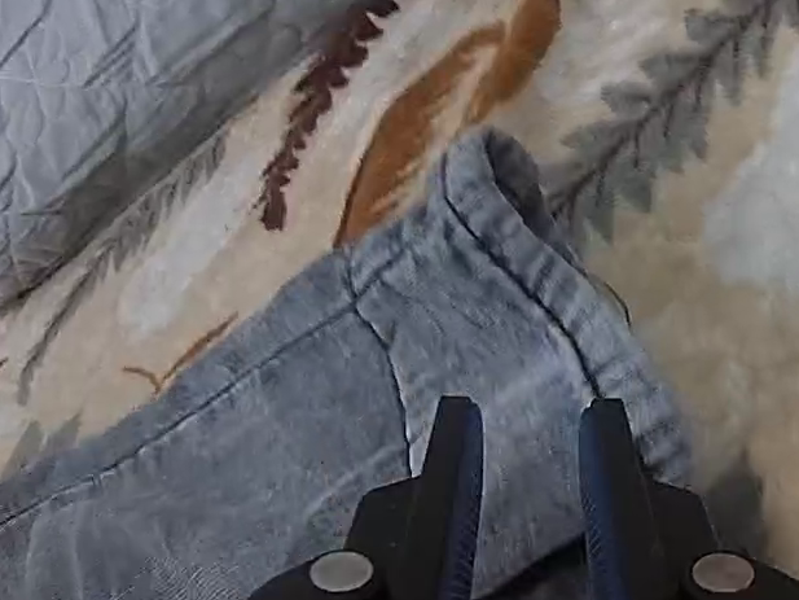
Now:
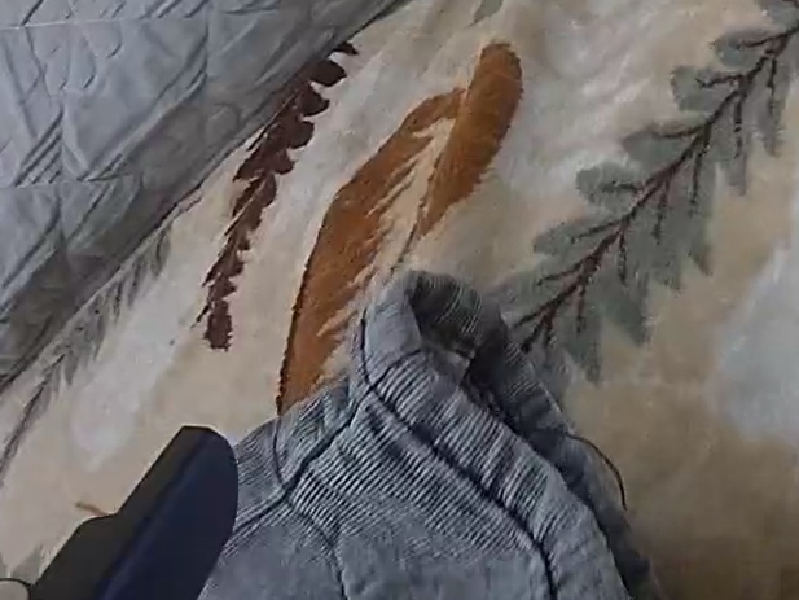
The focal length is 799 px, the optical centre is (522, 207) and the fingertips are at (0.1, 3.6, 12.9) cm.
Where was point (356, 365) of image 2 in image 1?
[436, 188]
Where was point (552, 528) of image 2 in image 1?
[580, 319]
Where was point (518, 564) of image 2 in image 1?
[548, 351]
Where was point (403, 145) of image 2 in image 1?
[451, 66]
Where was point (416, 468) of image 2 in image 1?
[476, 271]
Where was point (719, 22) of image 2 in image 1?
out of view
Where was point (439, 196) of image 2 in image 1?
[485, 101]
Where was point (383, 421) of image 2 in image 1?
[455, 231]
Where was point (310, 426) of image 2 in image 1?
[385, 242]
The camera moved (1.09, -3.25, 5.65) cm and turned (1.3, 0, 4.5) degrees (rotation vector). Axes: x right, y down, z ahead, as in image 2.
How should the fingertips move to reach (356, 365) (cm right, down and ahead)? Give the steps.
Match in image 1: (436, 188)
Lens distortion: small
Without the rotation = (436, 188) rotated by (-1.3, 0, -4.5) degrees = (436, 213)
Parallax in y = 213 − 365 = -152 px
Pixels from centre = 213 − 207 = 6 px
Depth = (focal length × move down − pixels from centre × move ahead) / parallax = (799 × (-3.25) − 6 × 5.65) / (-152) = (-2596.75 − 33.9) / (-152) = -2630.65 / (-152) = 17.3 cm
Right of the camera = (x − centre x) × depth / focal length = (356 − 522) × 17.3 / 799 = -3.6 cm
Down from the camera = (y − centre y) × depth / focal length = (365 − 207) × 17.3 / 799 = 3.4 cm
From the fingertips = (right, down, depth) − fingertips = (-3.6, 3.4, 17.3) − (0.1, 3.6, 12.9) = (-3.7, -0.2, 4.4) cm
Is that point where the fingertips would close? no
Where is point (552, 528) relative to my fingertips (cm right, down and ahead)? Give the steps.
Match in image 1: (580, 319)
Lens distortion: too large to triangulate
Estimated depth ≈ 14.6 cm
Right of the camera ≈ 0.6 cm
Down from the camera ≈ 6.2 cm
From the fingertips = (right, down, depth) − fingertips = (0.6, 6.2, 14.6) − (0.1, 3.6, 12.9) = (0.5, 2.6, 1.7) cm
Is that point where the fingertips would close? no
